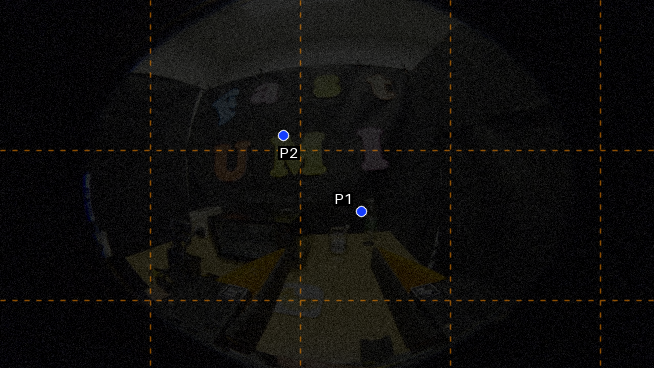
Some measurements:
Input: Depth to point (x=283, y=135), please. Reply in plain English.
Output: The depth of point (x=283, y=135) is 1.015 metres.
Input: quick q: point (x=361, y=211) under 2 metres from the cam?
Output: yes
